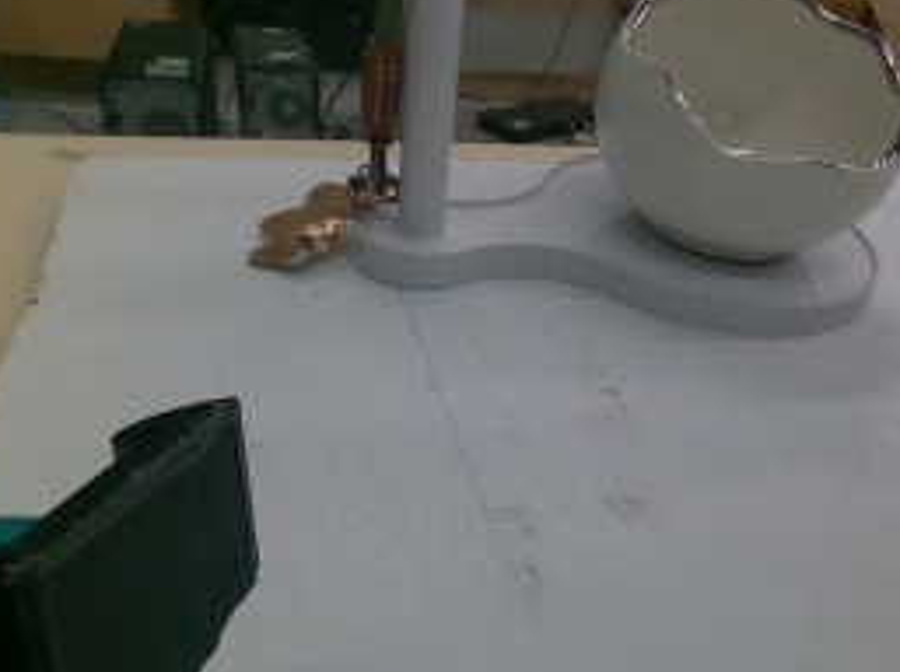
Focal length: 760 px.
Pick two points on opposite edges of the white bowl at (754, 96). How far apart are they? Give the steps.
Actual span ≈ 12.5 cm
Opposite edges: (625, 26), (867, 211)
Span in the image = √((867 - 625)² + (211 - 26)²) = 305 px
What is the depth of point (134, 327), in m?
0.26
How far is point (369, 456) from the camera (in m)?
0.23
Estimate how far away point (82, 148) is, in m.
0.41
